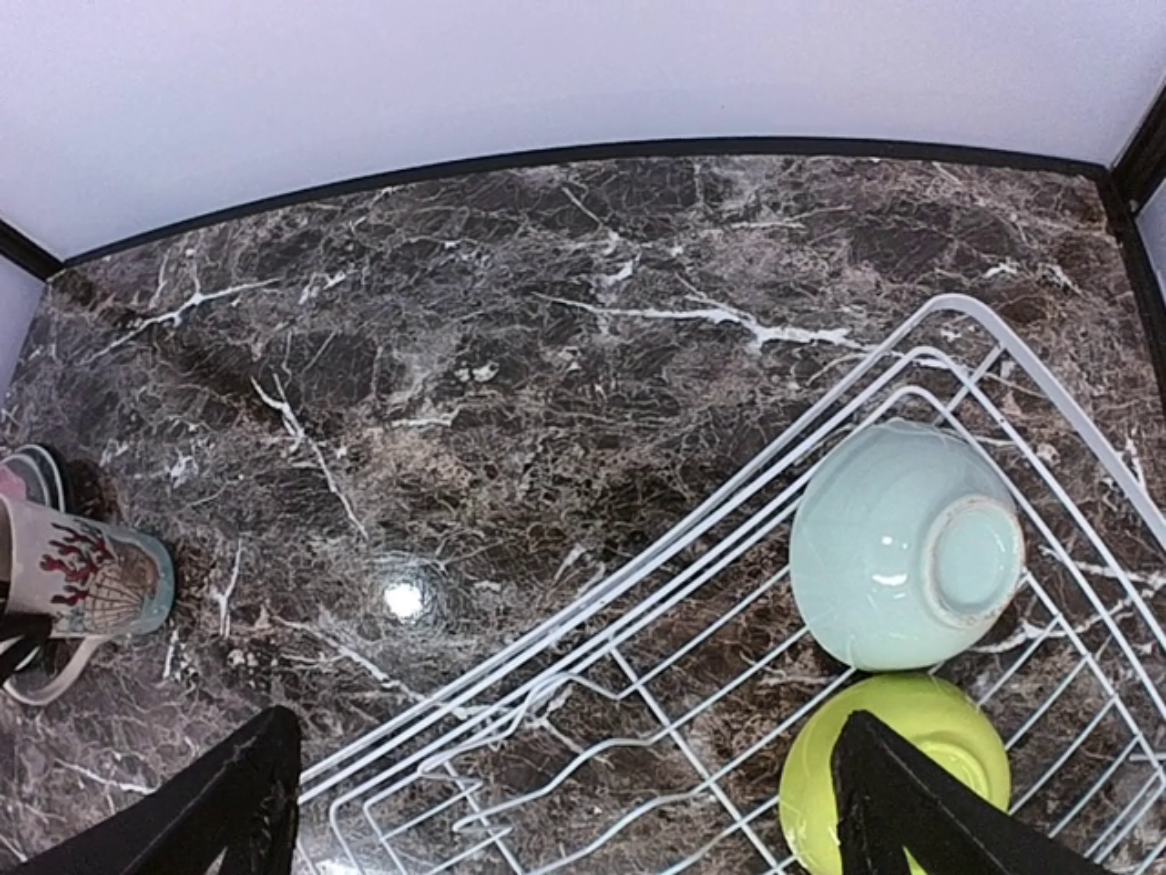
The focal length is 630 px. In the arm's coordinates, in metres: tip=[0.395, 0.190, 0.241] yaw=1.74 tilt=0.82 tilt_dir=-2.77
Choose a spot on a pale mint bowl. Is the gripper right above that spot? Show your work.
Pale mint bowl: at (904, 542)
Going straight down, the gripper lands at: (664, 686)
Offset right in the image ≈ 0.103 m
Offset up in the image ≈ 0.052 m
Image right, in the arm's axes = (cos(yaw), sin(yaw)) = (cos(1.74), sin(1.74)) = (-0.168, 0.986)
Image up, in the arm's axes = (-sin(yaw), cos(yaw)) = (-0.986, -0.168)
Move = offset right × image right + offset up × image up = 0.103 × (-0.168, 0.986) + 0.052 × (-0.986, -0.168) = (-0.069, 0.093) m
New position = tip + move = (0.395, 0.190) + (-0.069, 0.093) = (0.326, 0.283) m
Length of the move = √((-0.069)² + 0.093²) = 0.116 m
Lined up (within 0.02 m)? 0.116 ≥ 0.02, so no
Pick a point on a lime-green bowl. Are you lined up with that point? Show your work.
Lime-green bowl: at (924, 710)
Going straight down, the gripper lands at: (664, 686)
Offset right in the image ≈ 0.115 m
Offset up in the image ≈ -0.017 m
Image right, in the arm's axes = (cos(yaw), sin(yaw)) = (cos(1.74), sin(1.74)) = (-0.168, 0.986)
Image up, in the arm's axes = (-sin(yaw), cos(yaw)) = (-0.986, -0.168)
Move = offset right × image right + offset up × image up = 0.115 × (-0.168, 0.986) + (-0.017) × (-0.986, -0.168) = (-0.003, 0.116) m
New position = tip + move = (0.395, 0.190) + (-0.003, 0.116) = (0.392, 0.306) m
Length of the move = √((-0.003)² + 0.116²) = 0.116 m
Lined up (within 0.02 m)? 0.116 ≥ 0.02, so no
